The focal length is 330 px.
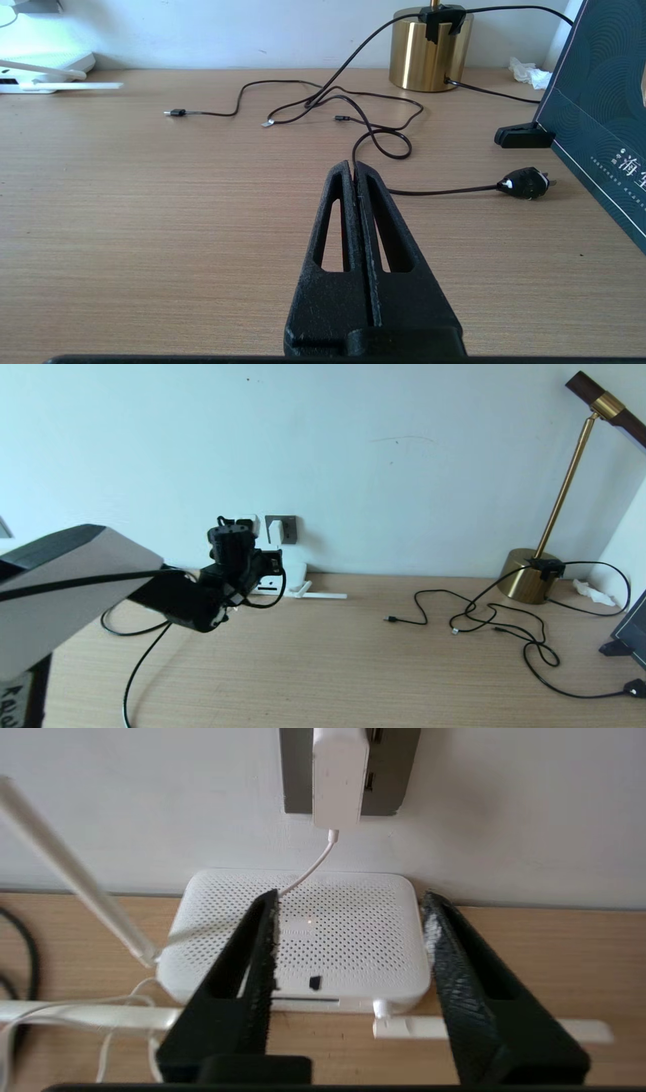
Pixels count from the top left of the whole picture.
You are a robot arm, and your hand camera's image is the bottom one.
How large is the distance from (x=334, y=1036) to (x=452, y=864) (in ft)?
0.621

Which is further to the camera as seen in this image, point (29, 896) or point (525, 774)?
point (29, 896)

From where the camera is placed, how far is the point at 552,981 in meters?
0.293

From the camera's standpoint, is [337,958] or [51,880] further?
[51,880]

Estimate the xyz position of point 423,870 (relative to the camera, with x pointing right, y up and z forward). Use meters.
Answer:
(0.095, 0.042, 0.312)

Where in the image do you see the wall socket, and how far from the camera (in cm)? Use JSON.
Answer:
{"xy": [390, 773], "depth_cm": 22.5}

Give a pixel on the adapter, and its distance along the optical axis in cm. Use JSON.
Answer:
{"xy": [337, 776], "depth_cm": 18.1}

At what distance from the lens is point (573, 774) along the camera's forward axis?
0.792ft

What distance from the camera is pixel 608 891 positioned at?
342mm

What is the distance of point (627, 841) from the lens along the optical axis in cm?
29.1

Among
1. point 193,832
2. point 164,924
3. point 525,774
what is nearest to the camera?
point 525,774

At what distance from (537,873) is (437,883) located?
9.8 cm

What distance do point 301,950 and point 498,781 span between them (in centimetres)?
19.7

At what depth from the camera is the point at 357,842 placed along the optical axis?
286mm

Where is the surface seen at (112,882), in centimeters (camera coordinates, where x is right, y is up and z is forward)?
(-21.8, 3.3, 33.4)

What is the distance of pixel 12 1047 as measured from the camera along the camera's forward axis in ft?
0.818

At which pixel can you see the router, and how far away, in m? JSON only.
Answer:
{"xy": [349, 930], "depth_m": 0.281}

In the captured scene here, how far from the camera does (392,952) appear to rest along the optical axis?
26.6cm

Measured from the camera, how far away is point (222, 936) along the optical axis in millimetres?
275

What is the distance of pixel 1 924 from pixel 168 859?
18.7 centimetres
